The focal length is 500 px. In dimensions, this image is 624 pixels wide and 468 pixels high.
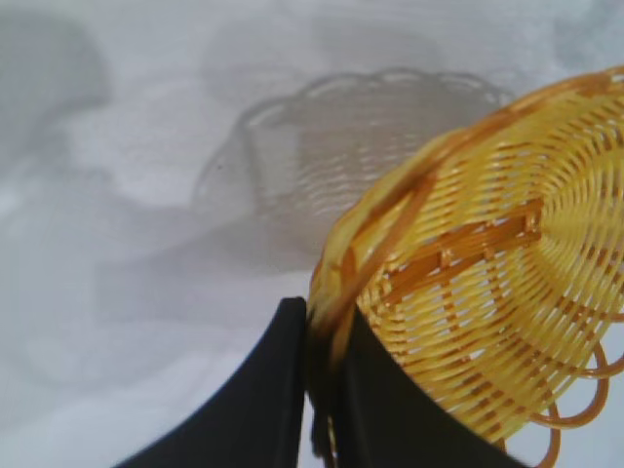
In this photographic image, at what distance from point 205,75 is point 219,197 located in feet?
0.146

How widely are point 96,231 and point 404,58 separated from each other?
0.454ft

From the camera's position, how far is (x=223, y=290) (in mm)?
197

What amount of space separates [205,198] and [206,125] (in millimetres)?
27

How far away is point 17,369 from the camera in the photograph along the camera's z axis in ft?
0.556

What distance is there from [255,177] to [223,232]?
0.080 ft

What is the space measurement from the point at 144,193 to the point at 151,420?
0.286 ft

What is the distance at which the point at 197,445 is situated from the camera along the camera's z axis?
0.064 metres

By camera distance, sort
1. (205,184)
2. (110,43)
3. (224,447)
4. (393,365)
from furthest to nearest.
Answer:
(205,184) > (110,43) > (393,365) > (224,447)

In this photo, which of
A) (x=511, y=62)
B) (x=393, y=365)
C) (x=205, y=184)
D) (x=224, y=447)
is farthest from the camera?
(x=511, y=62)

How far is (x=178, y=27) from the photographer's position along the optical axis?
0.576ft

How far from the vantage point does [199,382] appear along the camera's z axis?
0.654 feet

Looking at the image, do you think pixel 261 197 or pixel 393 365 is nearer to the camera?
pixel 393 365

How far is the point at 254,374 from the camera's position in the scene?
85mm

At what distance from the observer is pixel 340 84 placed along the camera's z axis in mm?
199

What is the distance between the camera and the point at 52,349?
6.83 inches

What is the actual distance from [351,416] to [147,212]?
129mm

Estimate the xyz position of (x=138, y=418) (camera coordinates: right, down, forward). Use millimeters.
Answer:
(-67, 74, 191)

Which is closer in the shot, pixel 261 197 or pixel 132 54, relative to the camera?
pixel 132 54

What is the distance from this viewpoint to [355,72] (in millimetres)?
201

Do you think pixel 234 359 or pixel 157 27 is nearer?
pixel 157 27

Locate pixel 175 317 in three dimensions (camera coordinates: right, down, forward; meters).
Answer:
(-0.054, 0.036, 0.191)

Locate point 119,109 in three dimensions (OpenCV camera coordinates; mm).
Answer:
(-67, -38, 171)
